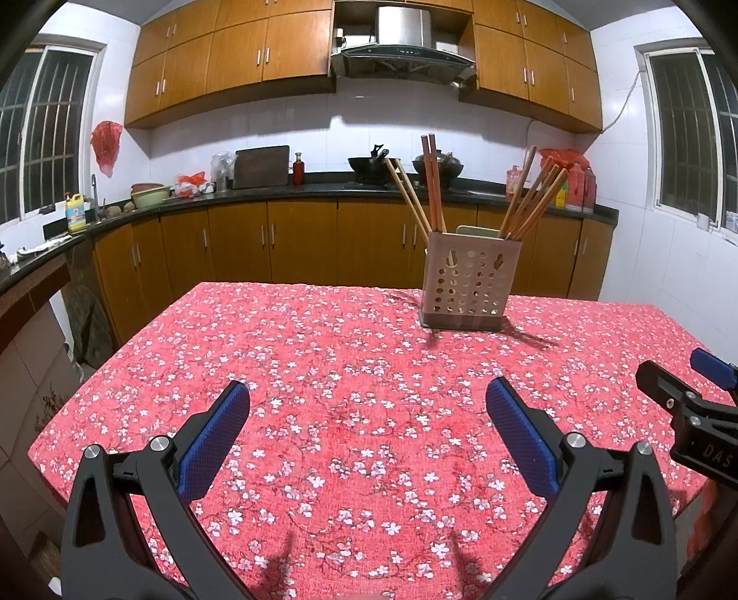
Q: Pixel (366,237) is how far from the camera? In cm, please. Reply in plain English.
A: Pixel (366,237) appears at a camera distance of 148.8 cm.
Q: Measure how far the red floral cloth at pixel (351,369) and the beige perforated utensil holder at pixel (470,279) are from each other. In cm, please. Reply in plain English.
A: The vector from the red floral cloth at pixel (351,369) to the beige perforated utensil holder at pixel (470,279) has a length of 20.5 cm.
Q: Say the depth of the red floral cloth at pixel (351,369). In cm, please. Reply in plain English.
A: The image puts the red floral cloth at pixel (351,369) at a depth of 32.5 cm.
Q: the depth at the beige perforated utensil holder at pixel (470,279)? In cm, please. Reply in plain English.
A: From the lens, the beige perforated utensil holder at pixel (470,279) is about 38.2 cm away.
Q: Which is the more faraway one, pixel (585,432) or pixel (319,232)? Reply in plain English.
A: Between pixel (585,432) and pixel (319,232), the greater distance from the camera belongs to pixel (319,232).
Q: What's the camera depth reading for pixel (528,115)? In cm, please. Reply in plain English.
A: The distance from the camera to pixel (528,115) is 161.4 cm.
